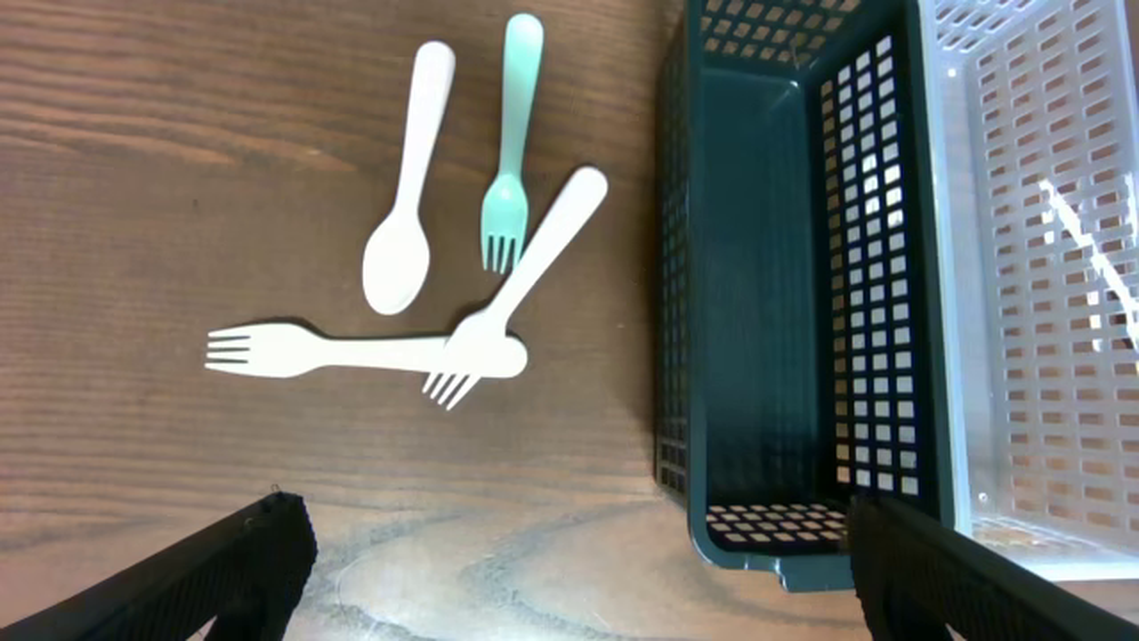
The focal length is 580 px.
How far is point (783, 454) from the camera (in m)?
0.339
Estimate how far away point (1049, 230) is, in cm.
34.7
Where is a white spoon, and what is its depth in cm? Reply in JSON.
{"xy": [397, 255], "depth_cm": 30.4}
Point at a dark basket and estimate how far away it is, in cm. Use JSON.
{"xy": [805, 421], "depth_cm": 34.5}
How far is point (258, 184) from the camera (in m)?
0.304
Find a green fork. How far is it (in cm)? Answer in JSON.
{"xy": [504, 203], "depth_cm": 32.3}
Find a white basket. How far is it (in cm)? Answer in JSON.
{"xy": [1029, 73], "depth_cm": 35.6}
